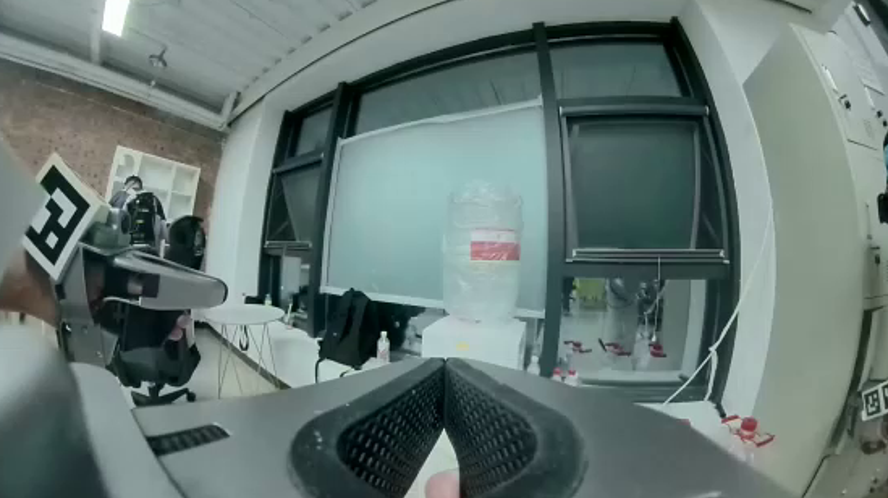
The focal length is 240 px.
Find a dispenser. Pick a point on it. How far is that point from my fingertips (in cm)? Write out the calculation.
Where the fingertips would meet: pixel (431, 353), depth ≈ 10.7 cm
Dispenser: pixel (473, 338), depth ≈ 67.6 cm
Forward = object depth - fingertip depth = 67.6 - 10.7 = 56.9 cm
Right of the fingertips ≈ 8.5 cm
Down from the fingertips ≈ 23.9 cm
Distance = √(forward² + right² + down²) = √(56.9² + 8.5² + 23.9²) = 62.3 cm
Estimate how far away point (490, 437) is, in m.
0.071
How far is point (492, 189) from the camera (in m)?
0.733
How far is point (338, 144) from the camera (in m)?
1.914
